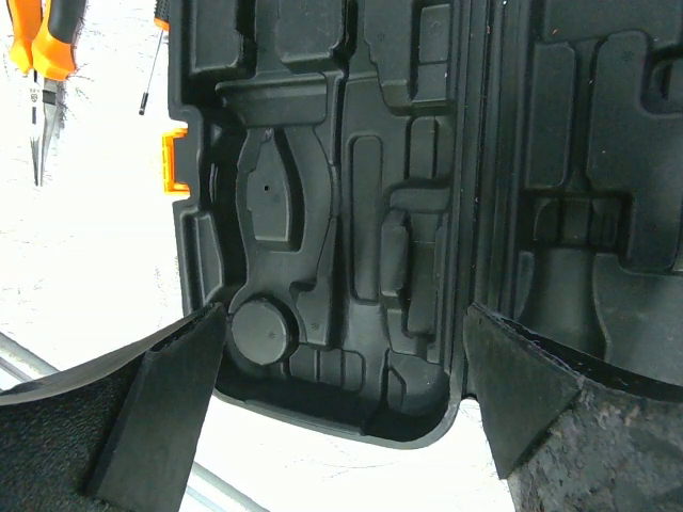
Suppose the picture is rotated 180 degrees. Which side of the gripper would the screwdriver at <160, 18> then be on, right or left?
(A) right
(B) left
A
Shifting the gripper to the camera's right: is that moving closer to the screwdriver at <160, 18>?
(A) yes
(B) no
B
